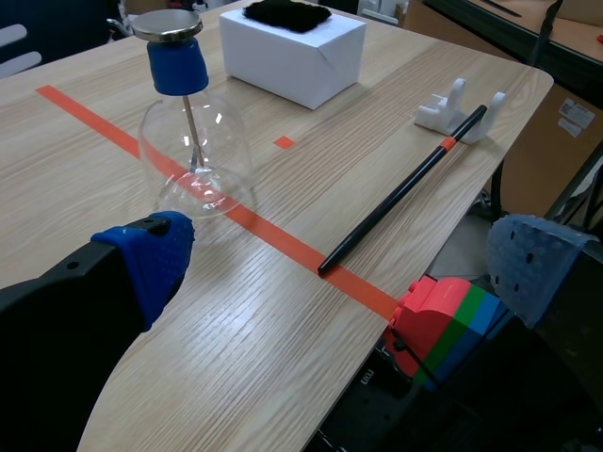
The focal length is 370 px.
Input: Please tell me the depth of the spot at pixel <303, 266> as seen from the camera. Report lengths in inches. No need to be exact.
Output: 12 inches.
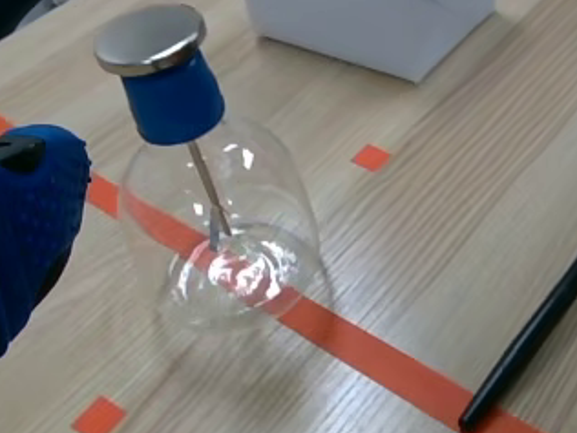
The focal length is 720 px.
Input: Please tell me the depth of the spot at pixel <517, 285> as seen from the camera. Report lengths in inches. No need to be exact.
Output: 14 inches.
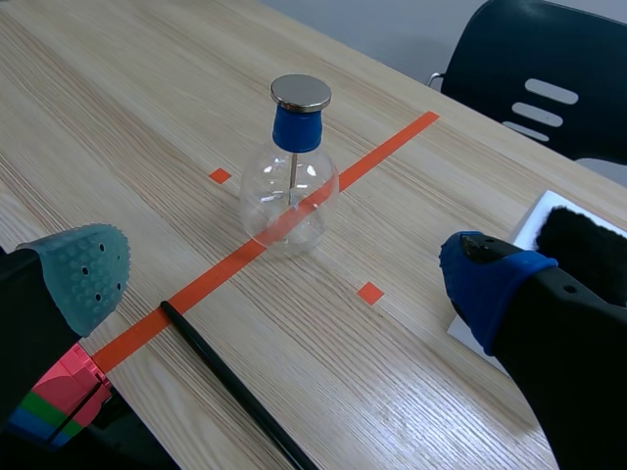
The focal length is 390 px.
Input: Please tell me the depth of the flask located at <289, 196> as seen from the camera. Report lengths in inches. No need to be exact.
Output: 13 inches.
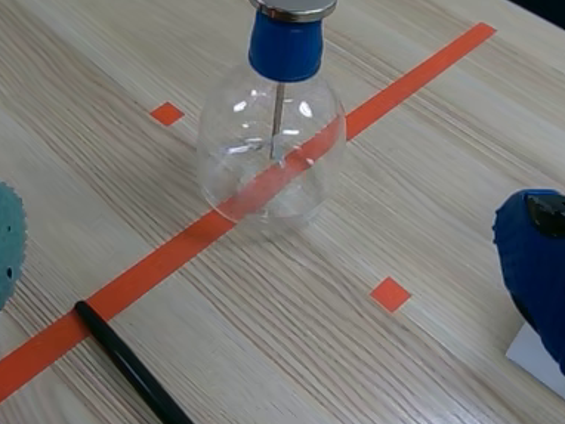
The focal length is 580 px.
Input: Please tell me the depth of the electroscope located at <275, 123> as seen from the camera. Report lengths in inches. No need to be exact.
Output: 13 inches.
